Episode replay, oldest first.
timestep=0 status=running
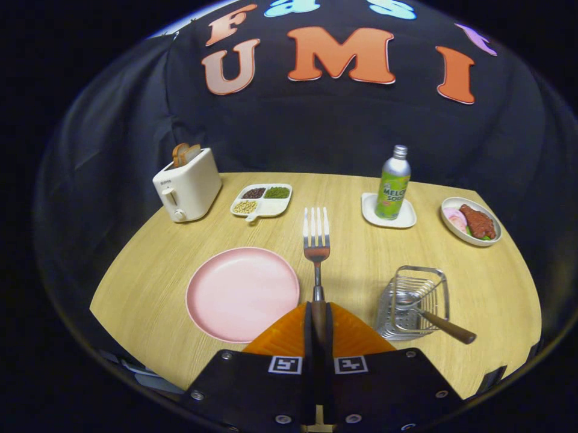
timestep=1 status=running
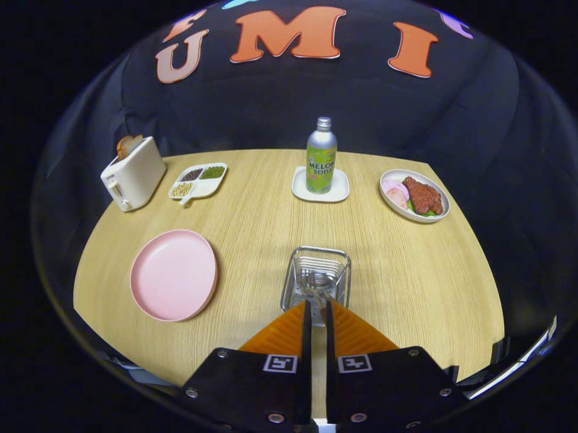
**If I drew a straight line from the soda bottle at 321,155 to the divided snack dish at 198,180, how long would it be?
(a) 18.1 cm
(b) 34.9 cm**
(b) 34.9 cm

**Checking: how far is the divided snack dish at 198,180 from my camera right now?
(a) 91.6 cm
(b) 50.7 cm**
(b) 50.7 cm

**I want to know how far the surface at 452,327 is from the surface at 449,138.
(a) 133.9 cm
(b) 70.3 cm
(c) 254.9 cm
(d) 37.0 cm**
(b) 70.3 cm

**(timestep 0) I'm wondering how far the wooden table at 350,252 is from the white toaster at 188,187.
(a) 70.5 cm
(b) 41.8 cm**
(b) 41.8 cm

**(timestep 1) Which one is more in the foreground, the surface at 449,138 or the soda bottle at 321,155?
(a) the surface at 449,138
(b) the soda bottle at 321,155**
(b) the soda bottle at 321,155

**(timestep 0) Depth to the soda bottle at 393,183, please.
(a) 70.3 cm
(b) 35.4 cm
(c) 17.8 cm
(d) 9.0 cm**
(b) 35.4 cm

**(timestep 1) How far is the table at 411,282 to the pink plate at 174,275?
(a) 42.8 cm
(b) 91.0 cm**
(a) 42.8 cm

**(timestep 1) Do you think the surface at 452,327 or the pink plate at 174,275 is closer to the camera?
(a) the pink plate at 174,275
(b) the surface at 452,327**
(b) the surface at 452,327

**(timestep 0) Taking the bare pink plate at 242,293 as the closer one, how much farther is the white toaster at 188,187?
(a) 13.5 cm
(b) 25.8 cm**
(a) 13.5 cm

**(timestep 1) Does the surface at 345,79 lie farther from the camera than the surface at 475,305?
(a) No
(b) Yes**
(b) Yes

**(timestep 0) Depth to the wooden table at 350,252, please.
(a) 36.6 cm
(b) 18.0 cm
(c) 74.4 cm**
(a) 36.6 cm

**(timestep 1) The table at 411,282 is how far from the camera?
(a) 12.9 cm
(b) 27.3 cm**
(b) 27.3 cm

